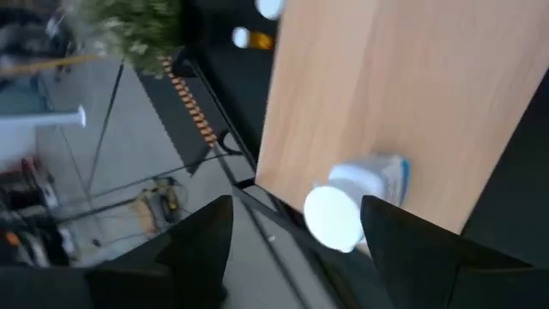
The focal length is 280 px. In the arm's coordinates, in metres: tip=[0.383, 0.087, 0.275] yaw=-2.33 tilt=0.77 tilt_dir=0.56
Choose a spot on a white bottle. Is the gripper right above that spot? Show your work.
White bottle: at (369, 184)
Where the gripper would land: (386, 171)
Gap right in the image: about -0.004 m
Gap up in the image: about -0.006 m
Image right, in the arm's axes = (cos(yaw), sin(yaw)) = (cos(-2.33), sin(-2.33)) = (-0.688, -0.725)
Image up, in the arm's axes = (-sin(yaw), cos(yaw)) = (0.725, -0.688)
Move = gap right * image right + gap up * image up = -0.004 * (-0.688, -0.725) + (-0.006) * (0.725, -0.688) = (-0.002, 0.007) m
Goal = tip + move = (0.383, 0.087) + (-0.002, 0.007) = (0.381, 0.094) m
Distance to move = sqrt((-0.002)^2 + 0.007^2) = 0.007 m
Lined up (within 0.02 m)? 0.007 < 0.02, so yes
